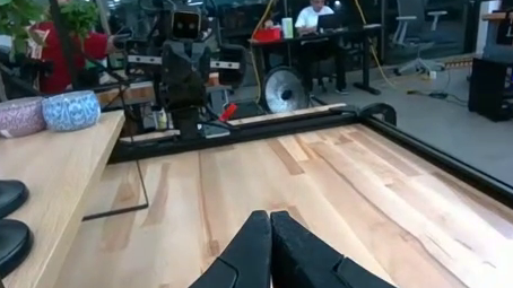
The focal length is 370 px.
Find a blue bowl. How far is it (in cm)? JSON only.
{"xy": [70, 108], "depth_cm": 42.1}
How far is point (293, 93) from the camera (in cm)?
353.6
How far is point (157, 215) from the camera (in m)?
0.519
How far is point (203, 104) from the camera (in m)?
0.745
